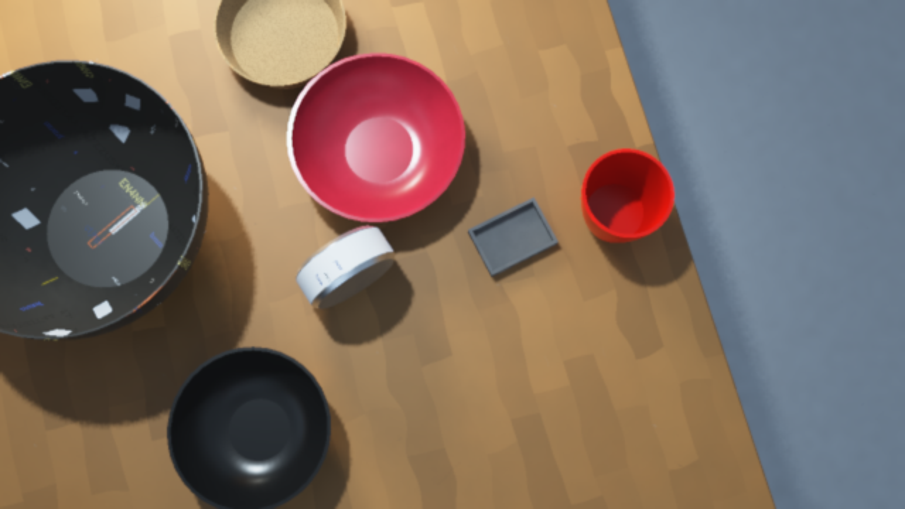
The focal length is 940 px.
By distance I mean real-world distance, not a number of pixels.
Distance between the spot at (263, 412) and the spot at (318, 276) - 143 millimeters
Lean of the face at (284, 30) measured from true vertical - 90 degrees
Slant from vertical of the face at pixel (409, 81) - 37 degrees
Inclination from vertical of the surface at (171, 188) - 48 degrees
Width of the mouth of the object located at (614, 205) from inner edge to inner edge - 74 millimeters
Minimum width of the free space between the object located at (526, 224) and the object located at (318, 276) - 75 millimeters
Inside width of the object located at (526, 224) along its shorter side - 41 millimeters
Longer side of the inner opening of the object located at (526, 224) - 62 millimeters
